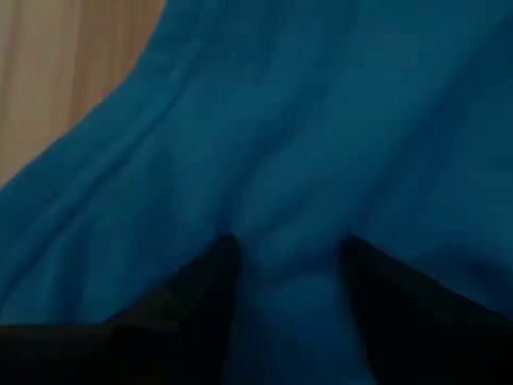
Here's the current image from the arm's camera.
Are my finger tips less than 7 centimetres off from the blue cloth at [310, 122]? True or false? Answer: true
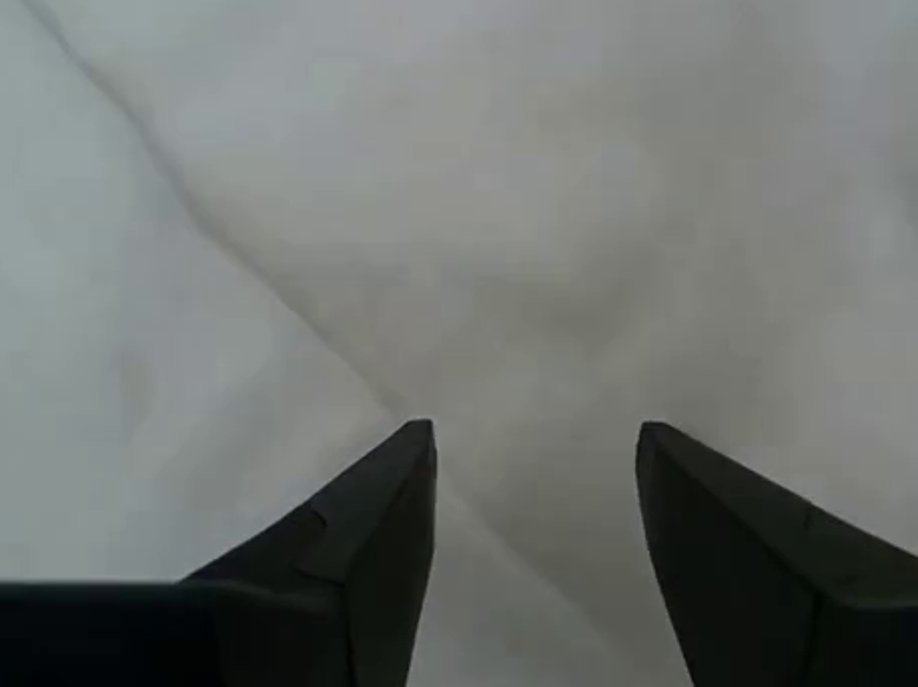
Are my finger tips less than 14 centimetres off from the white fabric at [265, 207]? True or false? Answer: true
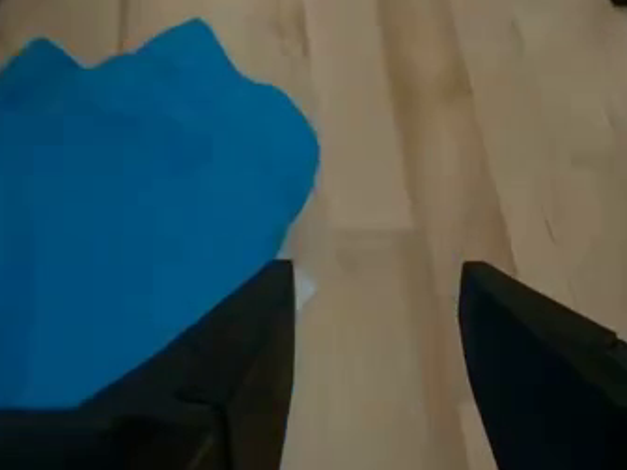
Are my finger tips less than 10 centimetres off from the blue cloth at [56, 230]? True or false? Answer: false
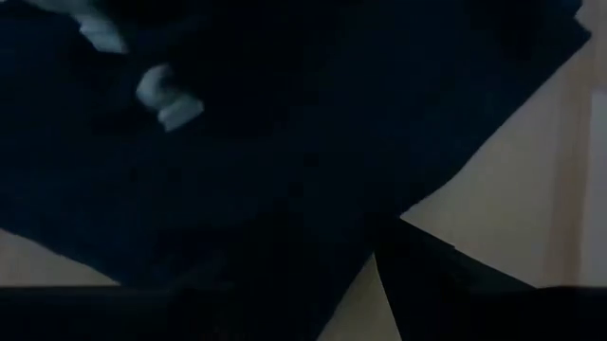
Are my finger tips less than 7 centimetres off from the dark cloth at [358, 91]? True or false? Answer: true
